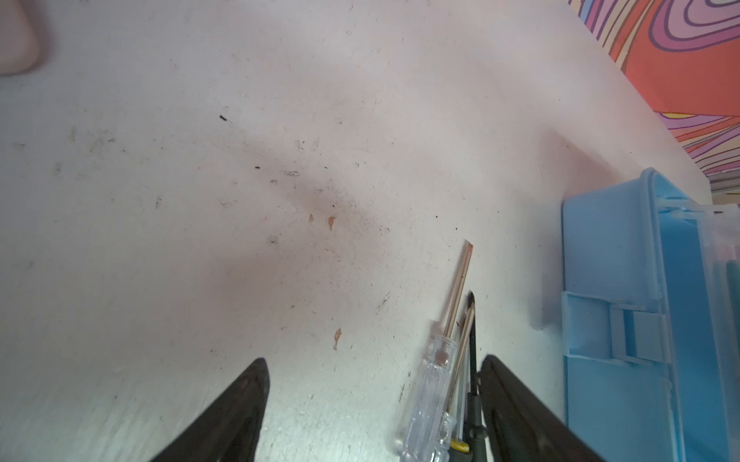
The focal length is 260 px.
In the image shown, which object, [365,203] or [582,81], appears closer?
[365,203]

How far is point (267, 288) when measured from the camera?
13.8 centimetres

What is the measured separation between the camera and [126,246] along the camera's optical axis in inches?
4.50

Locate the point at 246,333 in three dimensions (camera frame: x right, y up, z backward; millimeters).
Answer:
(-64, -50, -131)

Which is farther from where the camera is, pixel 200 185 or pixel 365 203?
pixel 365 203

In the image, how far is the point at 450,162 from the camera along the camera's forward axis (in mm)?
213

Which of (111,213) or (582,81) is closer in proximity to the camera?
(111,213)

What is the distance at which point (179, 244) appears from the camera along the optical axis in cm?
12.3

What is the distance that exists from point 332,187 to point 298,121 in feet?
0.139

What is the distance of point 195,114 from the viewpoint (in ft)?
0.440

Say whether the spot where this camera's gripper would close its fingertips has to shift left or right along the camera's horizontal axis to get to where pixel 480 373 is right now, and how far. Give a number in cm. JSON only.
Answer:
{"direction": "right", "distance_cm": 4.0}

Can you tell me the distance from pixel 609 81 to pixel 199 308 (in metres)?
0.579

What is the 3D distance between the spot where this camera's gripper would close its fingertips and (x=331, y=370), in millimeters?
63

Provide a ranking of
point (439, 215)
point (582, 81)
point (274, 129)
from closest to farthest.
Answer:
1. point (274, 129)
2. point (439, 215)
3. point (582, 81)

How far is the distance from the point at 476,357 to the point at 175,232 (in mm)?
210

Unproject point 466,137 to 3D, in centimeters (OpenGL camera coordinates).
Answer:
(8.3, 7.4, -22.7)

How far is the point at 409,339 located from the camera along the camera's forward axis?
0.567ft

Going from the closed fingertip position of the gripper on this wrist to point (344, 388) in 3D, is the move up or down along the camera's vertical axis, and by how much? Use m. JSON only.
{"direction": "down", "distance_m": 0.036}

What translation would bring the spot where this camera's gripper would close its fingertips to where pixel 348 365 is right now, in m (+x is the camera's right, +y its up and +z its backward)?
(-0.014, -0.025, -0.057)

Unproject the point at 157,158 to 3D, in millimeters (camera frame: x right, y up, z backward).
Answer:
(-104, 31, -124)

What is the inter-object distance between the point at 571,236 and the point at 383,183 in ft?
0.701

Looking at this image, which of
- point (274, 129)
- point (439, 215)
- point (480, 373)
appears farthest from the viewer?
point (439, 215)

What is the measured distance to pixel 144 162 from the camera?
0.121 m

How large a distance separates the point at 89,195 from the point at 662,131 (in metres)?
0.774

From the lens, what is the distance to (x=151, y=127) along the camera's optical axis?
4.91 inches

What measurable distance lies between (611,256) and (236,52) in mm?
319

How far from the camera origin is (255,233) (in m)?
0.139
